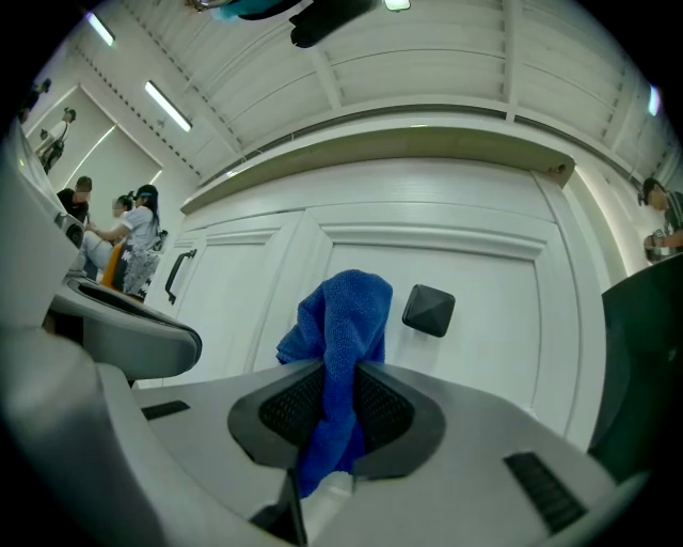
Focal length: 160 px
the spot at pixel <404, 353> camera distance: 108 mm.
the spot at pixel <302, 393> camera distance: 72 mm.
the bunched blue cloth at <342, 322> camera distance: 101 mm.
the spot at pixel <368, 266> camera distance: 140 mm.
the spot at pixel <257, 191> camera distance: 270 mm.
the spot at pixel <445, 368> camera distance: 95 mm.
